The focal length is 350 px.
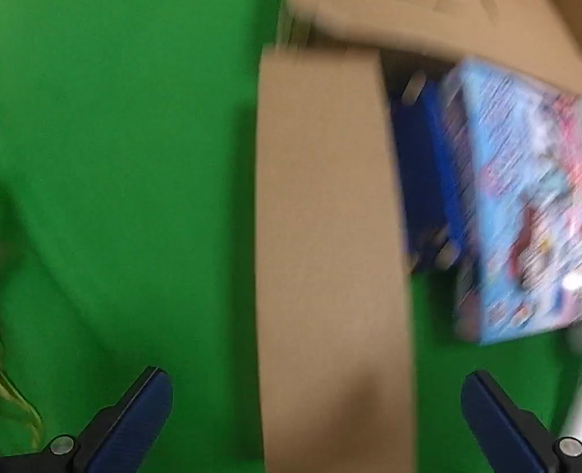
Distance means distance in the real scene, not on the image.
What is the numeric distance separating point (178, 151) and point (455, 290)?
22.3 cm

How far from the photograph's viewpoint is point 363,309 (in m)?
0.182

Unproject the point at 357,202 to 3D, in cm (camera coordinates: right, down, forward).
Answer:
(3.8, -2.0, 19.8)

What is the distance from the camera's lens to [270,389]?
0.554 feet

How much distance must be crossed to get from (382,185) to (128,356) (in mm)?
197

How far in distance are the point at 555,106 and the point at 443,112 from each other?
0.116 m

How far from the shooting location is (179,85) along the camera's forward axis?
26.7cm

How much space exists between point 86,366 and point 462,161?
291 mm

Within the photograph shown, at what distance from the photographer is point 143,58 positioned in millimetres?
276

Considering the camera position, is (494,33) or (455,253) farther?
(494,33)

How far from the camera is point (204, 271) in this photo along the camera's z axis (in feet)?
0.741

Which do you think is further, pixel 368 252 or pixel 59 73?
pixel 59 73

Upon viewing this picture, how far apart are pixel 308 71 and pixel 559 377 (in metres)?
0.316

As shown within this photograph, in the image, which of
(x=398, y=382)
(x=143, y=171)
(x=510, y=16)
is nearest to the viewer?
(x=398, y=382)

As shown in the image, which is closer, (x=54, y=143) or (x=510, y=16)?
(x=54, y=143)

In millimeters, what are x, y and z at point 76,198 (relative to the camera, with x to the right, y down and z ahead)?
(-167, -33, 236)

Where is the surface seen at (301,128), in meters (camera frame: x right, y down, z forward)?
(0.006, -0.066, 0.209)

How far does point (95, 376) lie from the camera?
202 millimetres

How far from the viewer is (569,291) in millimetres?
206

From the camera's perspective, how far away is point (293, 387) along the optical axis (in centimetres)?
16.9

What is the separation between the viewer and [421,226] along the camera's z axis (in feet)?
0.754

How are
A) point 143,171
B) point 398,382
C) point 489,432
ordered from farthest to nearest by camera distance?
point 143,171 > point 398,382 > point 489,432

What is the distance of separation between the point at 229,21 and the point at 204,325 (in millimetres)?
278
